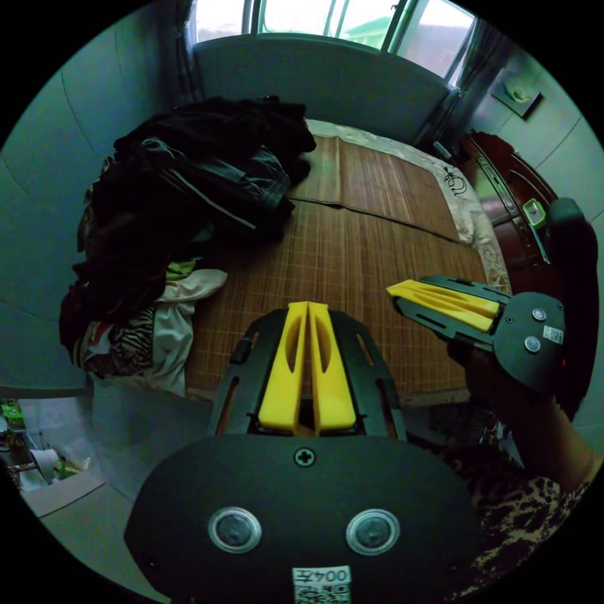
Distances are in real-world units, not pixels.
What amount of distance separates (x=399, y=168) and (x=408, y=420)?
211.6 cm

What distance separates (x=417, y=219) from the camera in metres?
1.064

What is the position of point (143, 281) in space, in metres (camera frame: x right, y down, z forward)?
(-0.538, -0.072, 0.515)

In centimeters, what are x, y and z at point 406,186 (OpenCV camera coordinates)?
(78.5, -87.5, 116.1)

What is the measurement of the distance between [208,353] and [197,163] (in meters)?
0.780

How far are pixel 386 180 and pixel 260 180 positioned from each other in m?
0.940

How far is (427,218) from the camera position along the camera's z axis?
3.566ft

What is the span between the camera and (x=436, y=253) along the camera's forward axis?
1013 mm

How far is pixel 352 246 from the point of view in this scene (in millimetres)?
923

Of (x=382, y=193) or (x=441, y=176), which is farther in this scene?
(x=441, y=176)

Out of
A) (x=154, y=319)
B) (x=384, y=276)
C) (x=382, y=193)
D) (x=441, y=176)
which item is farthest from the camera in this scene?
(x=441, y=176)

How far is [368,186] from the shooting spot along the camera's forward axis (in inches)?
42.63

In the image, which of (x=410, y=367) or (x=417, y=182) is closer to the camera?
(x=410, y=367)

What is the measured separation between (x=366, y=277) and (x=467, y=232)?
1149mm

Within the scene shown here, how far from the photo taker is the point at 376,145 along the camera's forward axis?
1288 mm

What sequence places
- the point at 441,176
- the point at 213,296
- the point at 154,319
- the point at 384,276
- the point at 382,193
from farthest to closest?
the point at 441,176
the point at 382,193
the point at 384,276
the point at 213,296
the point at 154,319

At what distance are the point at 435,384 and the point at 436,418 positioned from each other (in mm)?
1021

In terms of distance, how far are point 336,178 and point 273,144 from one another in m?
0.457

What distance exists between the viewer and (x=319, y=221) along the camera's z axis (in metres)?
0.942

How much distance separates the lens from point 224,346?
71.8 centimetres

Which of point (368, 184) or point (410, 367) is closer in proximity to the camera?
point (410, 367)

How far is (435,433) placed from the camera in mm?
1293

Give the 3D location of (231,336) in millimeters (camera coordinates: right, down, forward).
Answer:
(-286, 140, 732)
